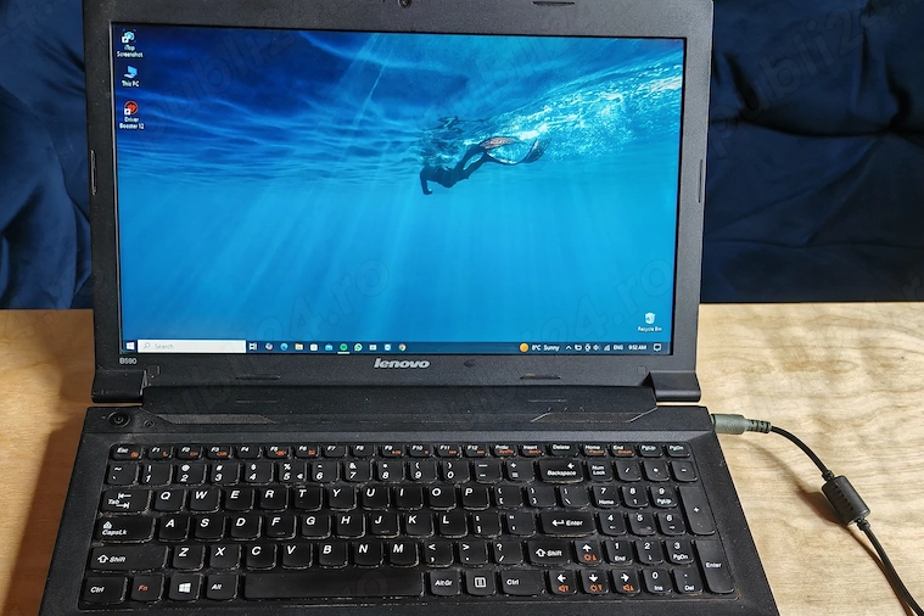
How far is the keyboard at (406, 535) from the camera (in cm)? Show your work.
Endpoints: (95, 527), (712, 515)
Physical size ≈ 34.2 cm
Apparent size = √((712 - 95)² + (527 - 515)²) = 617 px
Focal length ≈ 910 px
Depth = focal length · physical size / apparent size = 910 · 34.2 / 617 = 50.4 cm
